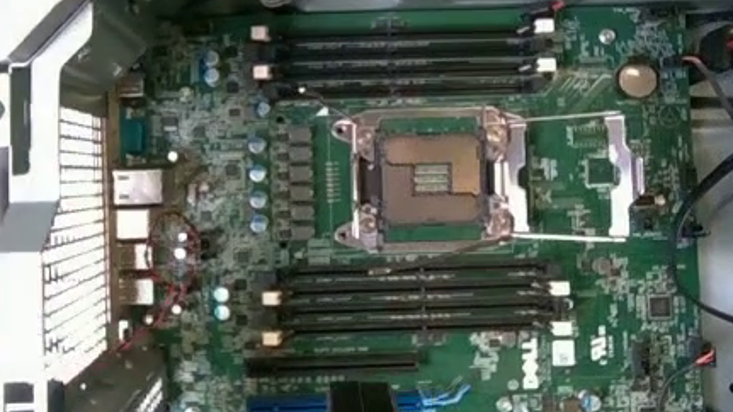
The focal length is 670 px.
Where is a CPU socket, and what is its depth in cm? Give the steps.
Position in the image: (436, 171)
Edges: (352, 182), (519, 177)
Span in pixels = √((519 − 352)² + (182 − 177)²) = 167 px
Physical span ≈ 8.7 cm
Depth = focal length × physical span / span in pixels = 670 × 8.7 / 167 = 34.9 cm
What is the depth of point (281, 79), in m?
0.358
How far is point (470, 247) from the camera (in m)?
0.353
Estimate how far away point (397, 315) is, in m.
0.355
